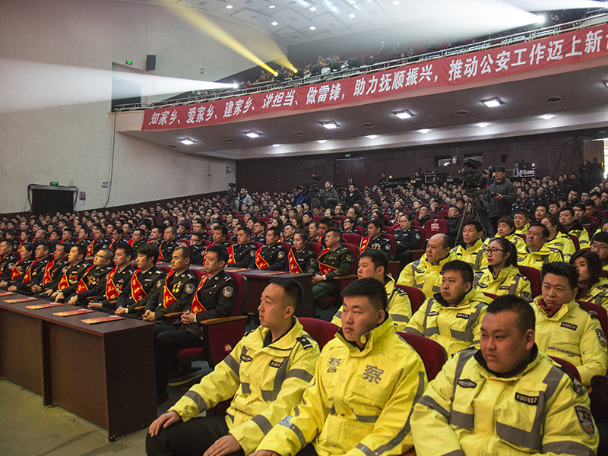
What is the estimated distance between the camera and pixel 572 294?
187 centimetres

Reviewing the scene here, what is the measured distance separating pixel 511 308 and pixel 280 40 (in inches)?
664

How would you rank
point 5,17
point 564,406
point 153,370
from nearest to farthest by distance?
point 564,406 < point 153,370 < point 5,17

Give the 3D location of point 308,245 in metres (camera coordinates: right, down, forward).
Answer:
(0.05, 0.19, 4.61)

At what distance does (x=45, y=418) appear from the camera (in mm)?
2361

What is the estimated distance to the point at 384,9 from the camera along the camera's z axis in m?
13.4

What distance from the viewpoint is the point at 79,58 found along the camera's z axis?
458 inches

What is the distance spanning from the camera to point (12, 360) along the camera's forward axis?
9.44 ft

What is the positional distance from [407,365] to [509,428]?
32 cm

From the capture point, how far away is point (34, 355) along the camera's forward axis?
104 inches

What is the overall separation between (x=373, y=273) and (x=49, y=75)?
12.1 meters

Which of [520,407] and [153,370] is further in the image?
[153,370]

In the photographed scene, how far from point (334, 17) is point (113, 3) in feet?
22.2

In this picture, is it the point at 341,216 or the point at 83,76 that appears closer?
the point at 341,216

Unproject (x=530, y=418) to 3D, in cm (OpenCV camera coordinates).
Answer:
(62, 52, 115)

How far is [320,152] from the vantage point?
14.1 meters

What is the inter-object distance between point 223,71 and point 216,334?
1442 cm

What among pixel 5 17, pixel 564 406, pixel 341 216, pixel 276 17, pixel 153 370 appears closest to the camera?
pixel 564 406

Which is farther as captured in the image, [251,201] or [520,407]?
[251,201]

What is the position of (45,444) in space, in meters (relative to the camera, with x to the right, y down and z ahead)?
(-1.27, 1.07, 2.08)

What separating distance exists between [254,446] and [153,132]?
11.8 meters

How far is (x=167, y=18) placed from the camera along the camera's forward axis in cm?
1347

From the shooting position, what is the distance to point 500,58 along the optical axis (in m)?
6.78
